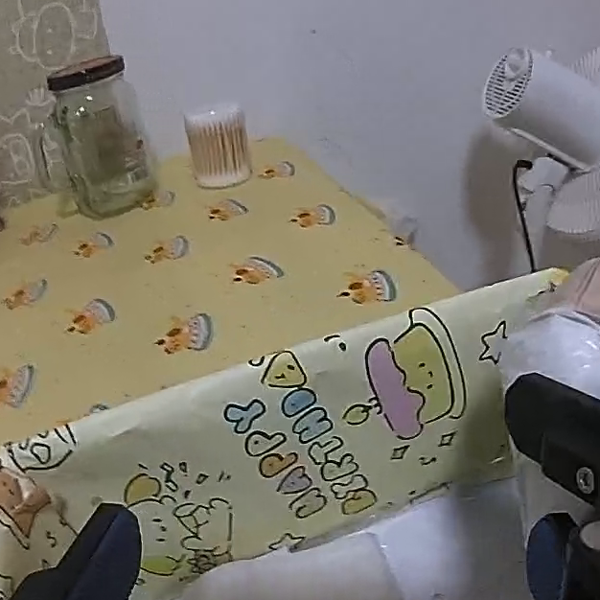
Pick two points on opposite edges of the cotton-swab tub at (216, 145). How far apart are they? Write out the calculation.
True size ≈ 5.6 cm
Edge pixels: (188, 152), (248, 141)
Apparent size = sqrt((248 - 188)^2 + (152 - 141)^2) = 61 px
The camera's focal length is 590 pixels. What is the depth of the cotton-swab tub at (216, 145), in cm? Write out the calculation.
Distance = focal length * true size / apparent size = 590 * 5.6 / 61 = 54.2 cm
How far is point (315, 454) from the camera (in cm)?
18.2
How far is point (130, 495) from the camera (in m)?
0.162
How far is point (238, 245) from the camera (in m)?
0.430
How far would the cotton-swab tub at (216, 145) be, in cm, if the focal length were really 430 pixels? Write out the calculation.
Distance = focal length * true size / apparent size = 430 * 5.6 / 61 = 39.5 cm
